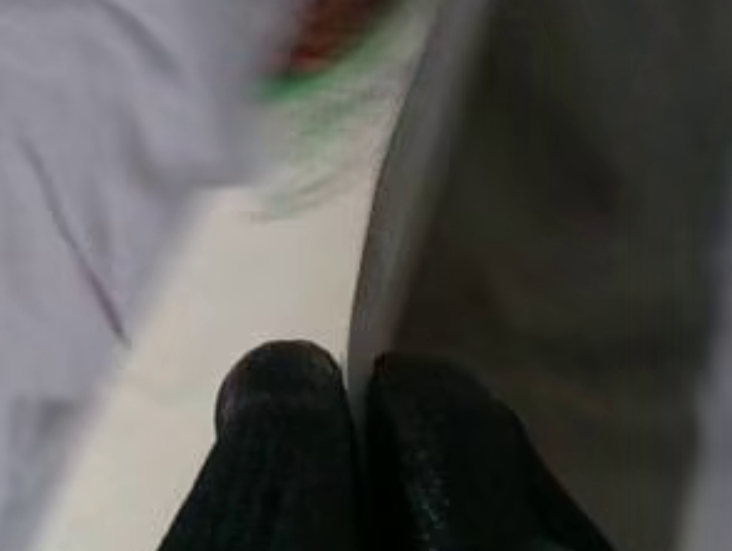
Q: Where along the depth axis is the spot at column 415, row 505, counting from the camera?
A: Seen from the camera, the spot at column 415, row 505 lies at a depth of 0.070 m.
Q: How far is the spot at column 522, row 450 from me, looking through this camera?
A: The distance from the camera to the spot at column 522, row 450 is 0.077 m.
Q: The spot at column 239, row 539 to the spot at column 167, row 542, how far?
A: The spot at column 239, row 539 and the spot at column 167, row 542 sit about 0.007 m from each other.
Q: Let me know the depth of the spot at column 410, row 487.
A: The distance between the lens and the spot at column 410, row 487 is 0.072 m.
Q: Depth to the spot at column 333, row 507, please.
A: The z-distance from the camera to the spot at column 333, row 507 is 0.069 m.
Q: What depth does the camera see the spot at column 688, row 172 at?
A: The depth of the spot at column 688, row 172 is 0.213 m.
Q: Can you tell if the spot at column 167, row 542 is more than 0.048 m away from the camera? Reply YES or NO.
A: YES
